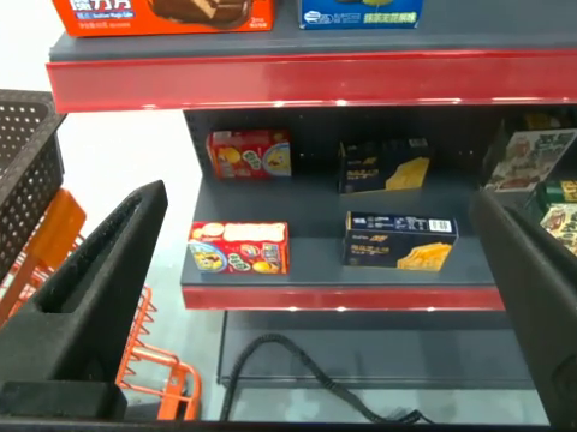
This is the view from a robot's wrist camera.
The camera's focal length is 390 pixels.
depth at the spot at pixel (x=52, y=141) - 0.378 m
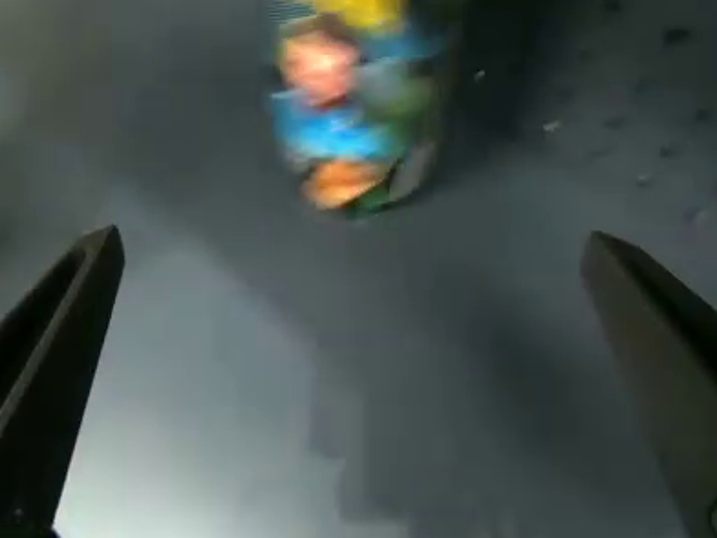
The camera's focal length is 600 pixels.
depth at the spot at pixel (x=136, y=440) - 0.260 m
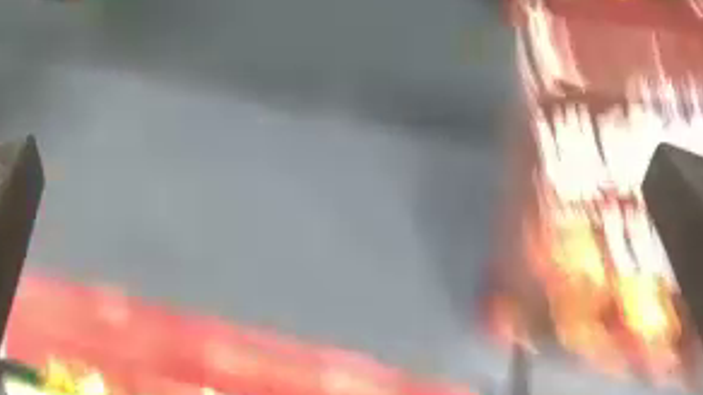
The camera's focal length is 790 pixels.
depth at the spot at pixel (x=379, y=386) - 0.324 m
